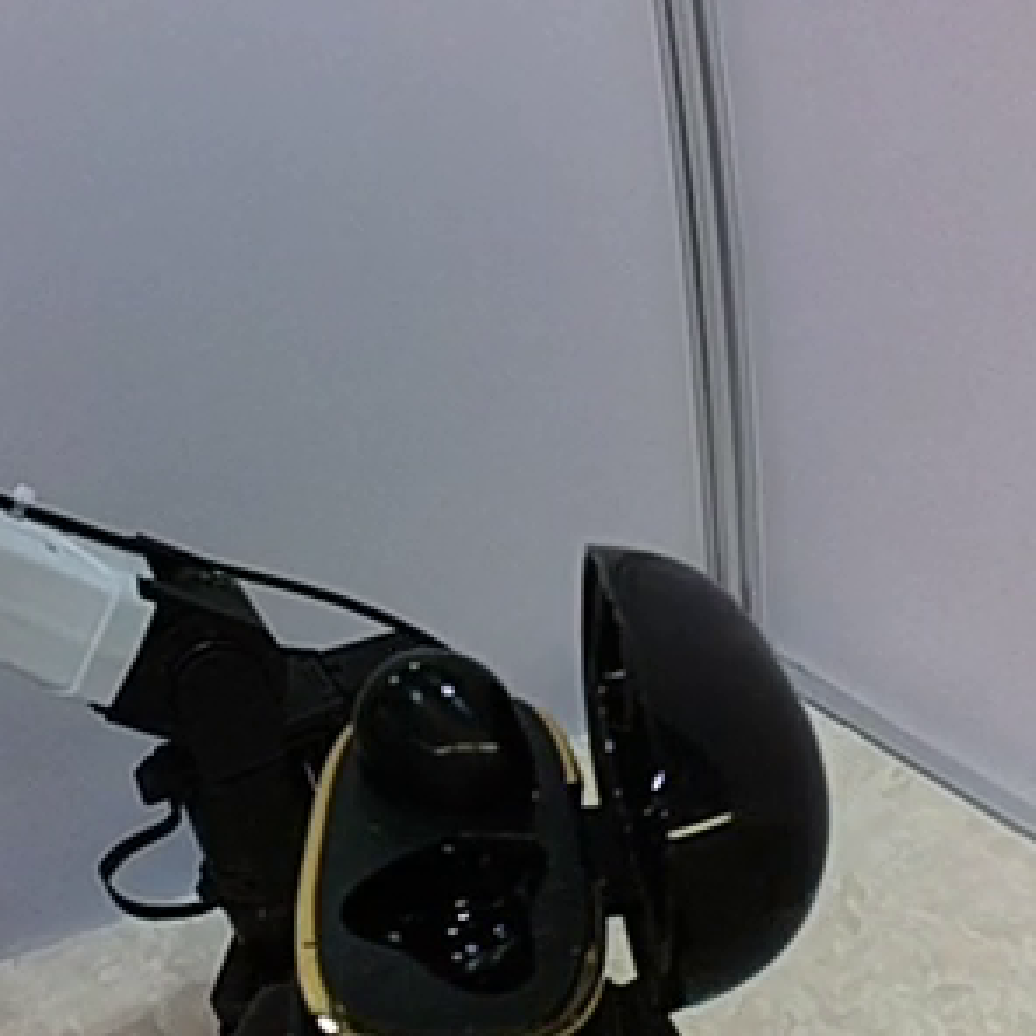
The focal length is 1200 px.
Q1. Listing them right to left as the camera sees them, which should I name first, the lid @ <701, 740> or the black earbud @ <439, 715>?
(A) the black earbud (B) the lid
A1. B

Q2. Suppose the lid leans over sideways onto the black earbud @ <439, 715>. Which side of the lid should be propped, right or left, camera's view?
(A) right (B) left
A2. B

